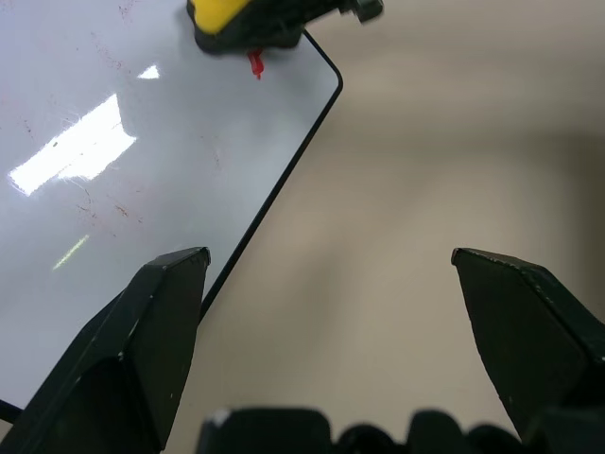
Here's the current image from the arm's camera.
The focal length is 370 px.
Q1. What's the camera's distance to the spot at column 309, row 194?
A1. The range from the camera to the spot at column 309, row 194 is 23.9 cm.

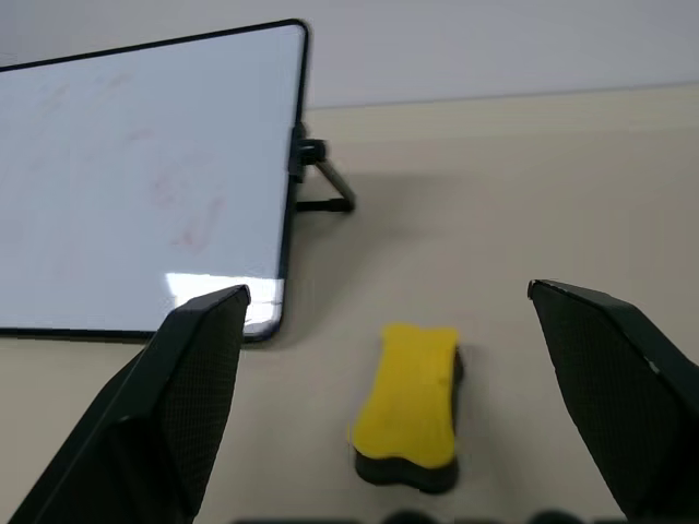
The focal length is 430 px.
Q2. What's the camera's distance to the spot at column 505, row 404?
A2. The range from the camera to the spot at column 505, row 404 is 17.1 cm.

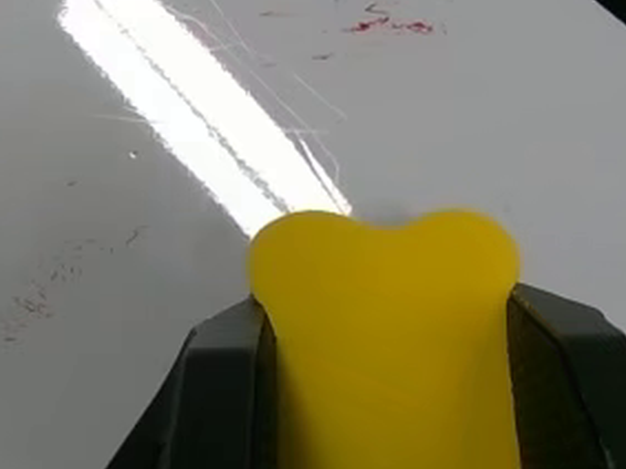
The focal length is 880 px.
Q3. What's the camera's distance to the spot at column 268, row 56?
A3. The range from the camera to the spot at column 268, row 56 is 13.1 cm.

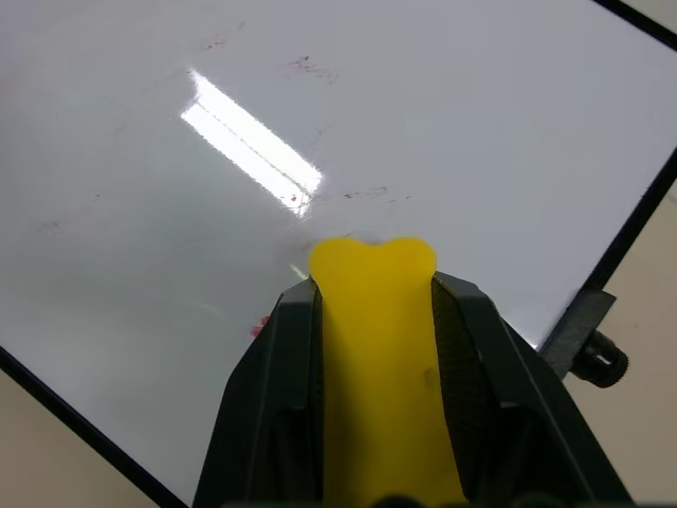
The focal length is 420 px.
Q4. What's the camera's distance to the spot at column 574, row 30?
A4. The range from the camera to the spot at column 574, row 30 is 13.4 cm.

